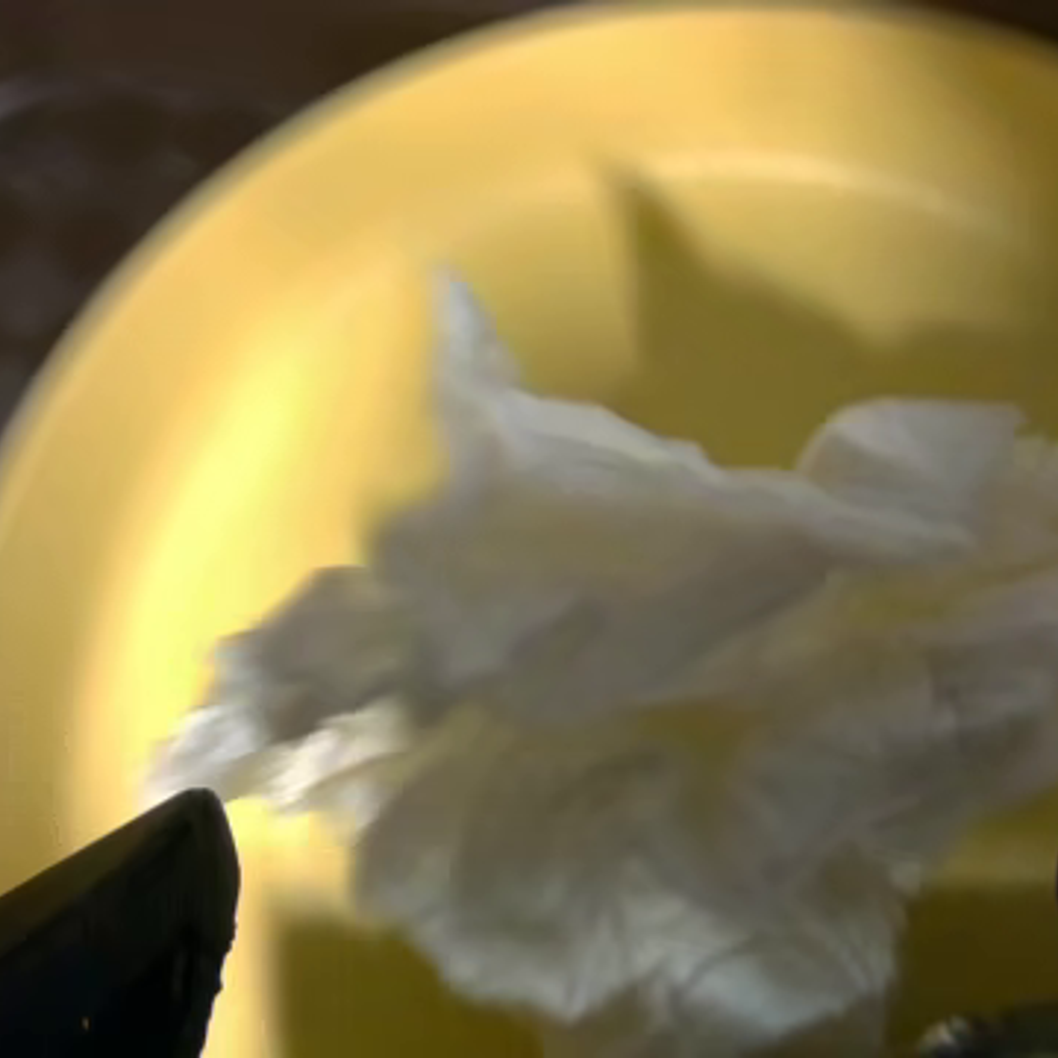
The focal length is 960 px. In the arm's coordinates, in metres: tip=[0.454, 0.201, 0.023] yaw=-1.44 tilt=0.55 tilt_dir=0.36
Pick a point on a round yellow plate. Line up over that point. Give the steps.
Round yellow plate: at (786, 210)
Spot straight below the gripper: (644, 844)
Offset right in the picture ≈ 0.017 m
Offset up in the picture ≈ 0.077 m
Picture right, in the arm's axes = (cos(yaw), sin(yaw)) = (cos(-1.44), sin(-1.44)) = (0.130, -0.991)
Picture up, in the arm's axes = (-sin(yaw), cos(yaw)) = (0.991, 0.130)
Move = offset right × picture right + offset up × picture up = 0.017 × (0.130, -0.991) + 0.077 × (0.991, 0.130) = (0.079, -0.007) m
Goal = tip + move = (0.454, 0.201) + (0.079, -0.007) = (0.533, 0.194) m
Length of the move = √(0.079² + (-0.007)²) = 0.079 m
Lined up before moving (within 0.02 m)? 0.079 ≥ 0.02, so no
